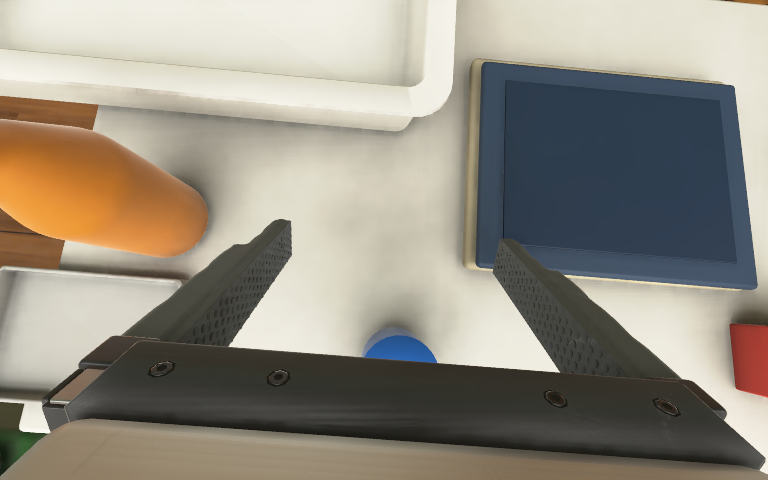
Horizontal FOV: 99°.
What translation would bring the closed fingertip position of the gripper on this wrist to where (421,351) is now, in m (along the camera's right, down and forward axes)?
(0.015, 0.061, -0.014)

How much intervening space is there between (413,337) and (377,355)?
1.00 inches

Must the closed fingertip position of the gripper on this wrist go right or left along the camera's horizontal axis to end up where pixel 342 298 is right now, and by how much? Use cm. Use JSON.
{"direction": "left", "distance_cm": 3.9}

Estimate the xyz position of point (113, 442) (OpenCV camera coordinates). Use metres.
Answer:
(-0.043, 0.032, 0.052)

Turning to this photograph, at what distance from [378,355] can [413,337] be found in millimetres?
25

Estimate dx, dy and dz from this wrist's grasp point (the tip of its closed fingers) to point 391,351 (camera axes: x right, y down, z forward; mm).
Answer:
(-2, 60, -17)

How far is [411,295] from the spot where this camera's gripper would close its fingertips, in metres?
0.064

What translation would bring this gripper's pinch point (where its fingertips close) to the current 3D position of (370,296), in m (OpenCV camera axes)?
(-0.017, 0.039, 0.047)

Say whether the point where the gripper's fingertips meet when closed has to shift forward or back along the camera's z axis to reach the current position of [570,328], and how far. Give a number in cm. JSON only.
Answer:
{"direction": "back", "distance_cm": 8.3}

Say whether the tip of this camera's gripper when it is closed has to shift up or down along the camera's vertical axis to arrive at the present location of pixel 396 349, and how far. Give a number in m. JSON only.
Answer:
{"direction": "down", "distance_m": 0.059}

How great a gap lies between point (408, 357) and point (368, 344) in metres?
0.041

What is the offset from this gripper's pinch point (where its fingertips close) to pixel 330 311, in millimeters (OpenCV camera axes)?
(-47, 50, 44)

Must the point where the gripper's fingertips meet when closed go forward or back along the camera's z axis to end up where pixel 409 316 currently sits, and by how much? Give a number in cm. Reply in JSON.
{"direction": "forward", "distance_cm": 4.6}

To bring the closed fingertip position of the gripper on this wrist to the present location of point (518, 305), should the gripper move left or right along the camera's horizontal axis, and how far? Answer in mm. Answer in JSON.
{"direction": "right", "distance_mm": 63}

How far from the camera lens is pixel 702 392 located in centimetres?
8.9

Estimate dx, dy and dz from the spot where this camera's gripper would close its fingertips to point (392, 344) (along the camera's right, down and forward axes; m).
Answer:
(-0.002, 0.057, -0.014)

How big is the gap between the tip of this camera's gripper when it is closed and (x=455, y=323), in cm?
9.0

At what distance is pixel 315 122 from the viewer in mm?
267

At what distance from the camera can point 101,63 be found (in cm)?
20.4

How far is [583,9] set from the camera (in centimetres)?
30.7
